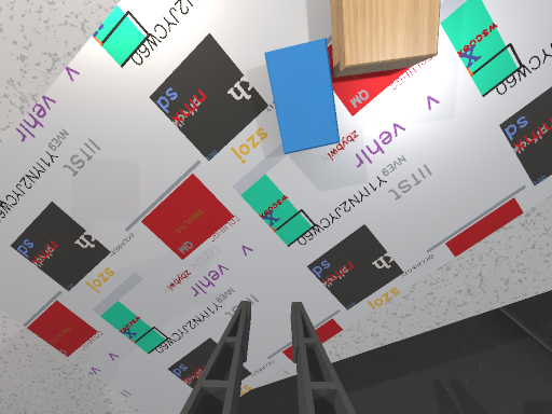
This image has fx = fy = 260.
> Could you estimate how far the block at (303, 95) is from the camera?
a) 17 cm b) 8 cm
a
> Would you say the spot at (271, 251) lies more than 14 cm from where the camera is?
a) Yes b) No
a
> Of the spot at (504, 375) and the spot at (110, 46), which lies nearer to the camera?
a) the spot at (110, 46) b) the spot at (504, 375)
a
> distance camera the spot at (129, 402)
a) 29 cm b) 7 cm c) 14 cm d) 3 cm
a
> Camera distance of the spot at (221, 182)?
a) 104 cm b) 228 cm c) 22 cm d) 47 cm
c
